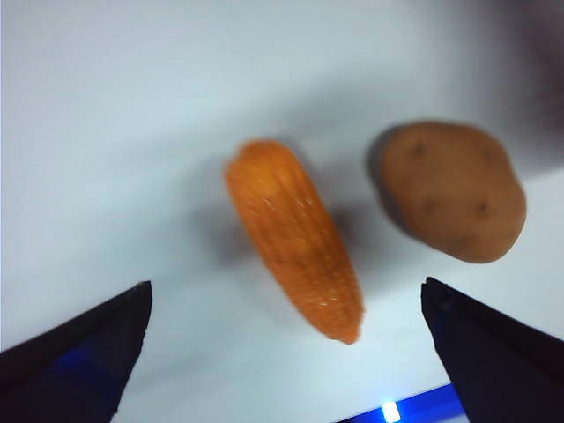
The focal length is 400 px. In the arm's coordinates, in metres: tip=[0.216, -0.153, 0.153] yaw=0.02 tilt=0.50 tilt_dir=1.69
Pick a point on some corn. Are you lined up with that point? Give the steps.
Corn: pixel (295, 241)
Going straight down, the gripper lands at: (297, 283)
Gap right in the image ≈ -0.001 m
Gap up in the image ≈ 0.023 m
Image right, in the arm's axes = (cos(yaw), sin(yaw)) = (cos(0.02), sin(0.02)) = (1.000, 0.020)
Image up, in the arm's axes = (-sin(yaw), cos(yaw)) = (-0.020, 1.000)
Move = gap right × image right + gap up × image up = -0.001 × (1.000, 0.020) + 0.023 × (-0.020, 1.000) = (-0.001, 0.023) m
Goal = tip + move = (0.216, -0.153) + (-0.001, 0.023) = (0.215, -0.130) m
Distance to move = √((-0.001)² + 0.023²) = 0.023 m
Lined up (within 0.02 m)? 0.023 ≥ 0.02, so no
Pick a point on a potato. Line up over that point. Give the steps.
Potato: pixel (451, 189)
Going straight down, the gripper lands at: (297, 283)
Gap right in the image ≈ 0.080 m
Gap up in the image ≈ 0.048 m
Image right, in the arm's axes = (cos(yaw), sin(yaw)) = (cos(0.02), sin(0.02)) = (1.000, 0.020)
Image up, in the arm's axes = (-sin(yaw), cos(yaw)) = (-0.020, 1.000)
Move = gap right × image right + gap up × image up = 0.080 × (1.000, 0.020) + 0.048 × (-0.020, 1.000) = (0.079, 0.050) m
Goal = tip + move = (0.216, -0.153) + (0.079, 0.050) = (0.295, -0.103) m
Distance to move = √(0.079² + 0.050²) = 0.093 m
Already lined up (within 0.02 m)? 0.093 ≥ 0.02, so no
